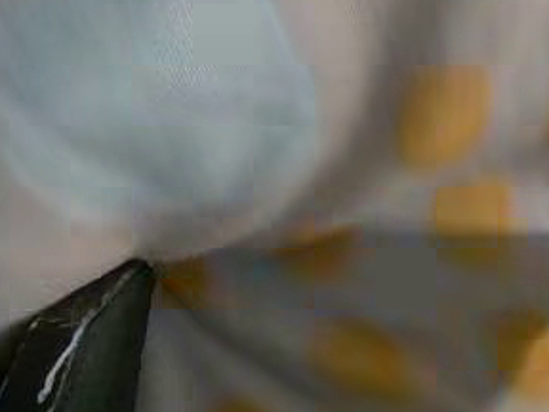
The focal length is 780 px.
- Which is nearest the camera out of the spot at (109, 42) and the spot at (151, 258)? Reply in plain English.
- Between the spot at (151, 258) and the spot at (109, 42), the nearer to the camera turns out to be the spot at (109, 42).
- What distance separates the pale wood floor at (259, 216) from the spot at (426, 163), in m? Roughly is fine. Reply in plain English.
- I'd need a view that shows the pale wood floor, and this one doesn't.
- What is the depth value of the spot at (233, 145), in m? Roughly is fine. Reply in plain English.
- Seen from the camera, the spot at (233, 145) lies at a depth of 0.09 metres.
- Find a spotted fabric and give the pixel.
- (353, 176)
